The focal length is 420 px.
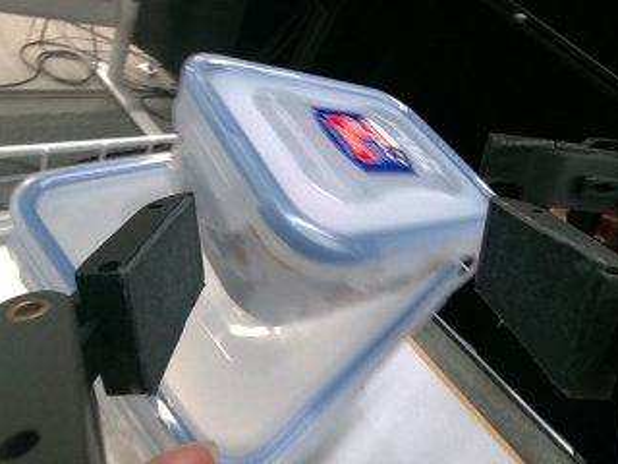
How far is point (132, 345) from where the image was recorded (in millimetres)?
75

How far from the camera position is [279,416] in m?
0.12

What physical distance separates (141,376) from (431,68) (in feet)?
4.17

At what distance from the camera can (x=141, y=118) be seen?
174.8 centimetres

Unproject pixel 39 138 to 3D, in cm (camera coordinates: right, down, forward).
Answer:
(-91.1, -31.7, 141.8)

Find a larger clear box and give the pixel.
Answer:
(78, 203)

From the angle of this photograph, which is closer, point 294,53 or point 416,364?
point 416,364

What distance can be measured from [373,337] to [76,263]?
0.352ft

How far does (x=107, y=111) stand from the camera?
1.69 metres

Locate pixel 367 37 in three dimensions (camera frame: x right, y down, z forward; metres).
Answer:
(0.181, -0.597, 1.283)

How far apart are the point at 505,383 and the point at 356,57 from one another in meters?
1.28

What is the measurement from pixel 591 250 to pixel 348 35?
139.0 centimetres

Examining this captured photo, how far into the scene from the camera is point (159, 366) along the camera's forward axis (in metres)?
0.08

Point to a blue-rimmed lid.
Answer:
(338, 165)

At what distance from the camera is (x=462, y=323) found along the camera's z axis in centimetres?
160.6

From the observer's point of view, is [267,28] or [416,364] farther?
[267,28]

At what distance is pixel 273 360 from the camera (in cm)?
13.4

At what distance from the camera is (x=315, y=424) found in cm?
13.0

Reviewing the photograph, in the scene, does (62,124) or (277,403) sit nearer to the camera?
(277,403)
